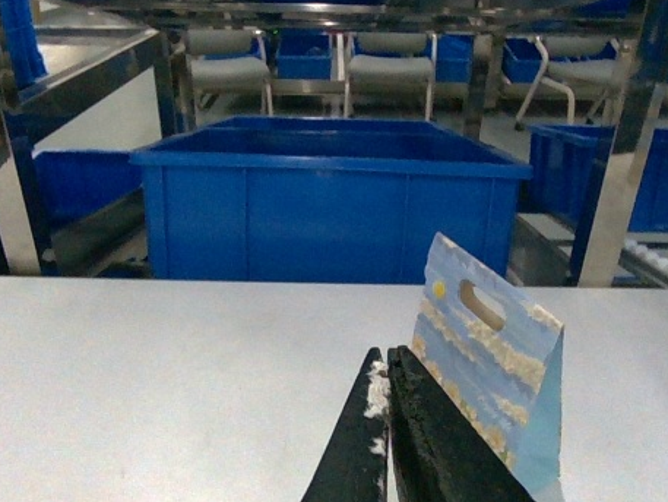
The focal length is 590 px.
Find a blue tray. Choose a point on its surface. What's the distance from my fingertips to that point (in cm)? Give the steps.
Where the fingertips would meet: pixel (384, 369), depth ≈ 10.0 cm
Blue tray: pixel (269, 217), depth ≈ 70.9 cm
Ahead = object depth - fingertip depth = 70.9 - 10.0 = 60.9 cm
Right of the fingertips ≈ -8.5 cm
Down from the fingertips ≈ -4.6 cm
Distance = √(ahead² + right² + down²) = √(60.9² + (-8.5)² + (-4.6)²) = 61.7 cm
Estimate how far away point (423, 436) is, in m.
0.078
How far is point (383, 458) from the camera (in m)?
0.073
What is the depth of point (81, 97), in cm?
90.7
